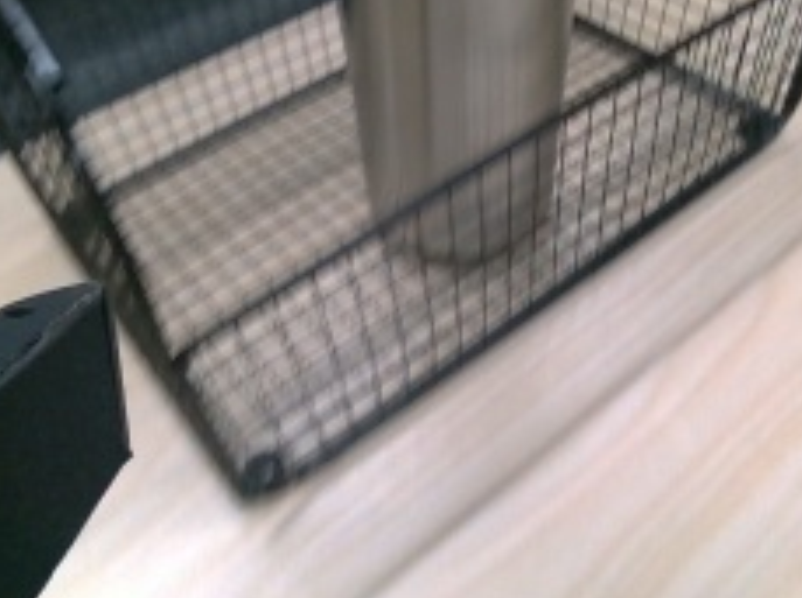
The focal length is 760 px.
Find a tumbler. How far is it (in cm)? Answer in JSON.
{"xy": [464, 43], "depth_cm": 26.7}
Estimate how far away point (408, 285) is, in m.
0.338
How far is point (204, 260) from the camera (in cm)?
35.9
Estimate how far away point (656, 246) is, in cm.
34.4
